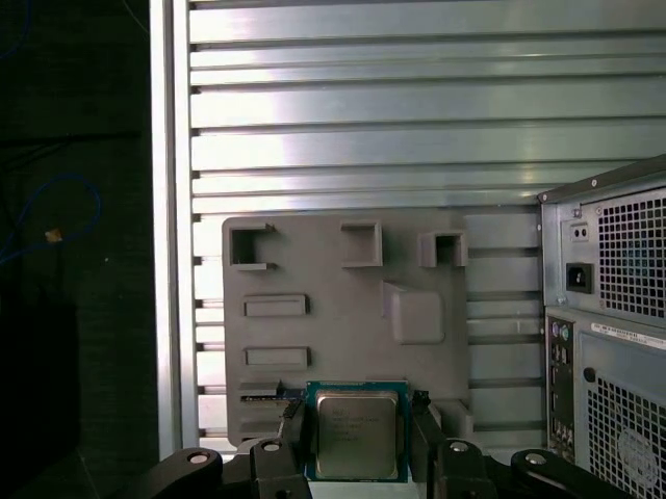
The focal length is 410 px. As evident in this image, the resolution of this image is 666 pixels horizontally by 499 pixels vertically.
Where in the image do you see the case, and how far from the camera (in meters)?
(614, 313), 0.294 meters

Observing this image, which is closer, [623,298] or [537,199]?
[623,298]

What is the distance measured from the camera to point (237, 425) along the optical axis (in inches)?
14.62

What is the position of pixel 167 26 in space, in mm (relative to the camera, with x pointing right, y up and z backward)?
(-155, 216, -384)

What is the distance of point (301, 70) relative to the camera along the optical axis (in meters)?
0.38

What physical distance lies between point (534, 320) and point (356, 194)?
0.20m

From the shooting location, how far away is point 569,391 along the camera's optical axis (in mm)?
330

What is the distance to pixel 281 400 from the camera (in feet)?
1.18

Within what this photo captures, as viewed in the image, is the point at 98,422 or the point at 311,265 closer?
the point at 311,265

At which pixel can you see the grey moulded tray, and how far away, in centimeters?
(333, 313), 37.2 centimeters

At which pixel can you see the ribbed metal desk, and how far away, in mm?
(364, 104), 381 mm

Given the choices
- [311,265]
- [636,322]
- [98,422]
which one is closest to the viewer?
[636,322]

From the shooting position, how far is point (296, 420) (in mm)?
130

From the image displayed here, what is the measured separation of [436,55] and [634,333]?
11.04 inches

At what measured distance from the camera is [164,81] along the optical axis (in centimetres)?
38.2

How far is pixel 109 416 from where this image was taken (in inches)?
48.47

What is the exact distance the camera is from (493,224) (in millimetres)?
377

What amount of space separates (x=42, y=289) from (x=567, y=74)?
1.43 meters

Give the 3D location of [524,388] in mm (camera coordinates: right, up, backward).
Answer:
(178, -122, -376)

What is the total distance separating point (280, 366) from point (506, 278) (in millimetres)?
219

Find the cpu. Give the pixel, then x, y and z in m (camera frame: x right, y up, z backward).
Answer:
(356, 446), at (0.009, -0.067, -0.144)
